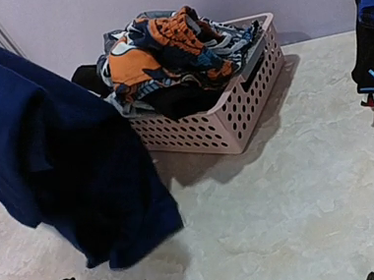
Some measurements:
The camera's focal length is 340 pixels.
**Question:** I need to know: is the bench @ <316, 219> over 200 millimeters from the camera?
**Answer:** Yes.

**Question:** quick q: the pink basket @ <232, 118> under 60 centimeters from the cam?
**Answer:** Yes.

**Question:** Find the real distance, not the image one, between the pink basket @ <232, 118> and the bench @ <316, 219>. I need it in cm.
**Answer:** Approximately 15.2 centimeters.

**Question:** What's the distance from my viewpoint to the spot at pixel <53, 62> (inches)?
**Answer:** Approximately 33.1 inches.

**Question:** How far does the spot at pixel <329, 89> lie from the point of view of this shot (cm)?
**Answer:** Approximately 40.0 centimeters.

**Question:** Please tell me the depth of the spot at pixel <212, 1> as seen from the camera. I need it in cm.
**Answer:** Approximately 53.9 centimeters.

